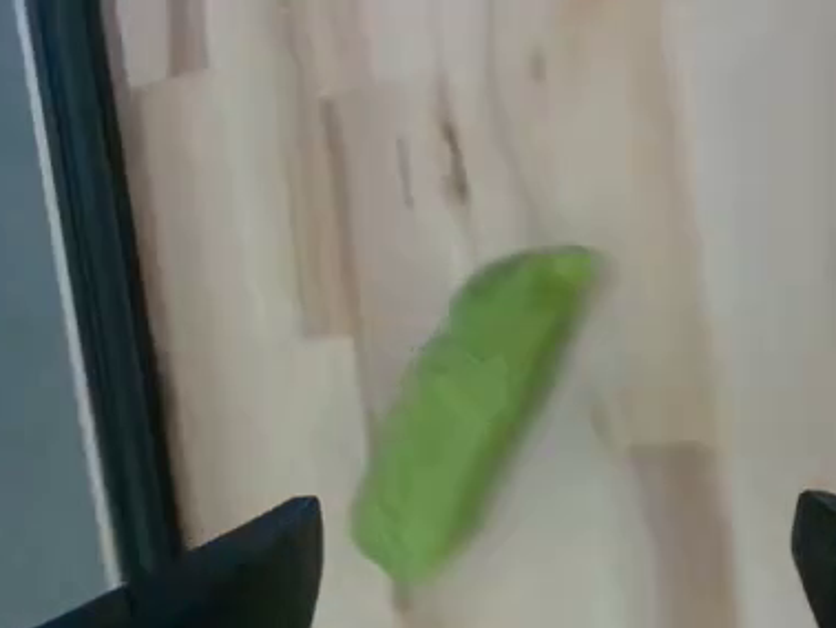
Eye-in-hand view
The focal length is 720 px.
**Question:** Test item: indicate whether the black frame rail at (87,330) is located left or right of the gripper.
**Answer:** Left

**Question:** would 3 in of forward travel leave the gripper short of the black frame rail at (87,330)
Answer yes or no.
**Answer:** Yes

